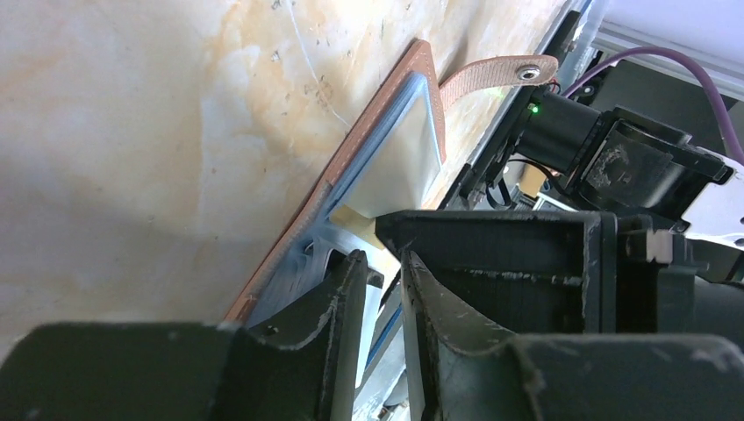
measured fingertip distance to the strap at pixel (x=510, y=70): 4.0 in
